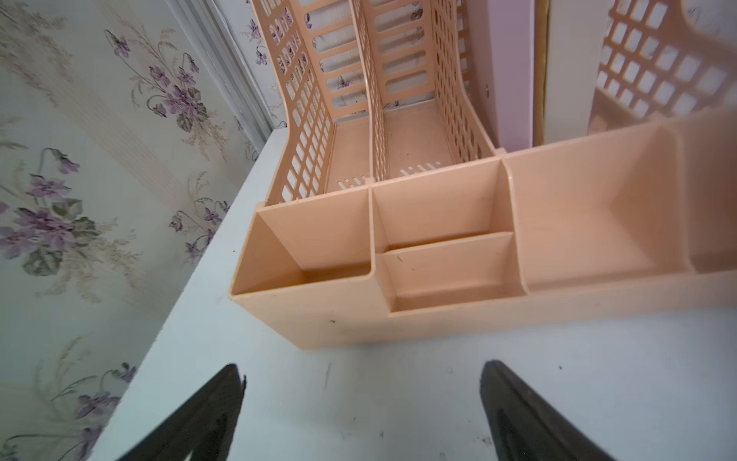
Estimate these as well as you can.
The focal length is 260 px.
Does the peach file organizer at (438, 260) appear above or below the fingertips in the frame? In the frame, the peach file organizer at (438, 260) is above the fingertips.
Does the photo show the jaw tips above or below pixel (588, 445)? In the photo, the jaw tips are above pixel (588, 445).
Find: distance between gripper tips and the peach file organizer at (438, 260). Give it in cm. Around 9.3 centimetres, I'd say.
